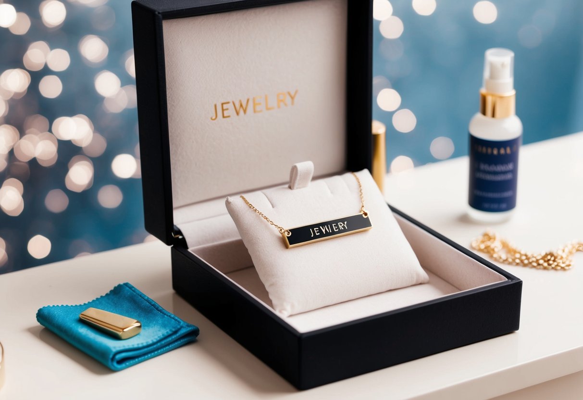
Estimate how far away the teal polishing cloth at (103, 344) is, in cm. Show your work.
Edges: (36, 312), (199, 333)
Physical size ≈ 7.1 cm
Size in pixels = √((199 - 36)² + (333 - 312)²) = 164 px
Focal length ≈ 1580 px
Distance from the camera = focal length · physical size / size in pixels = 1580 · 7.1 / 164 = 68.4 cm
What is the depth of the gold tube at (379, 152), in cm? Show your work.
Edges: (379, 121), (379, 189)
Physical size ≈ 3.5 cm
Size in pixels = 189 - 121 = 68 px
Distance from the camera = focal length · physical size / size in pixels = 1580 · 3.5 / 68 = 81.3 cm
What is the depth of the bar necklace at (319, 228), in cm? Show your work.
Edges: (248, 207), (361, 184)
Physical size ≈ 5.1 cm
Size in pixels = √((361 - 248)² + (207 - 184)²) = 115 px
Distance from the camera = focal length · physical size / size in pixels = 1580 · 5.1 / 115 = 70.1 cm
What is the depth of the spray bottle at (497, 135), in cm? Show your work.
Edges: (494, 48), (494, 222)
Physical size ≈ 8.6 cm
Size in pixels = 222 - 48 = 174 px
Distance from the camera = focal length · physical size / size in pixels = 1580 · 8.6 / 174 = 78.1 cm
